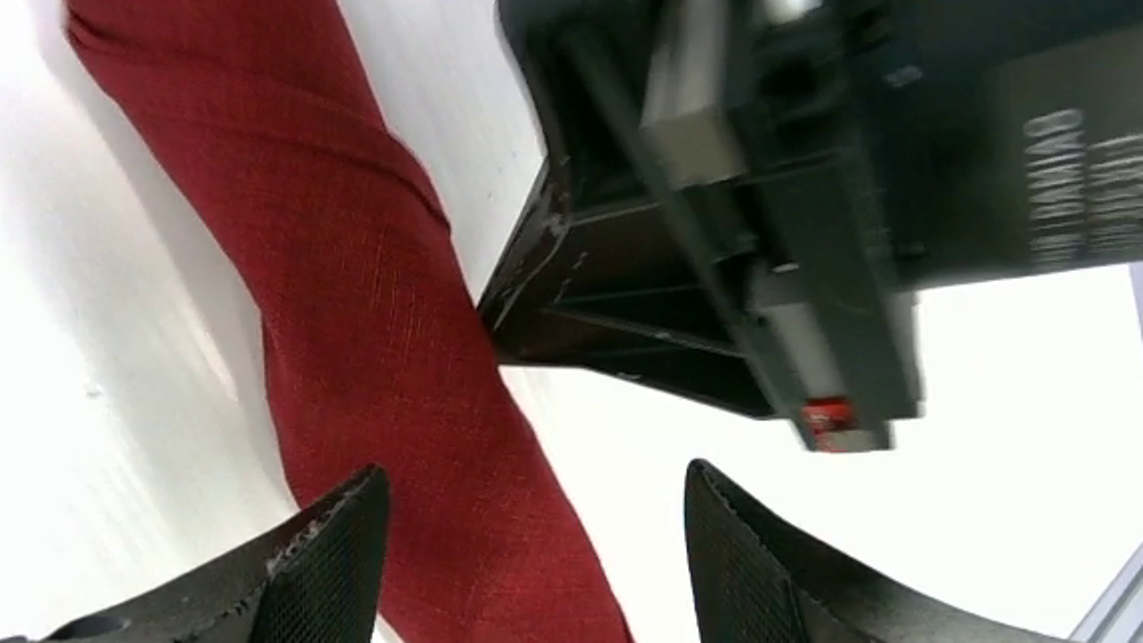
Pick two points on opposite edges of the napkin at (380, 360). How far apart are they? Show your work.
Real size ~ 5.1 cm
Edges: (272, 413), (475, 314)
Apparent size = sqrt((475 - 272)**2 + (413 - 314)**2) = 226 px
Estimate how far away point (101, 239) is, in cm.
16.4
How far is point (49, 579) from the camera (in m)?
0.162
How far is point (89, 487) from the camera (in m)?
0.165
